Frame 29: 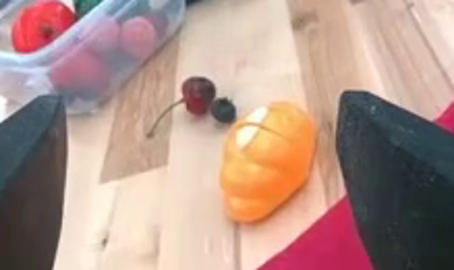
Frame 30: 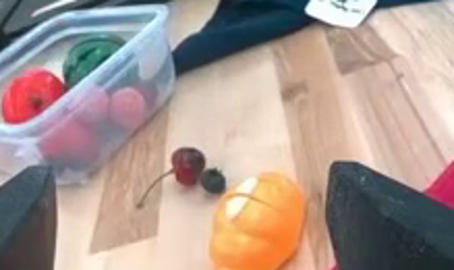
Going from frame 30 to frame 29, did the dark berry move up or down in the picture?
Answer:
Up.
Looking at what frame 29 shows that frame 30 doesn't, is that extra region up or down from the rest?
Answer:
Down.
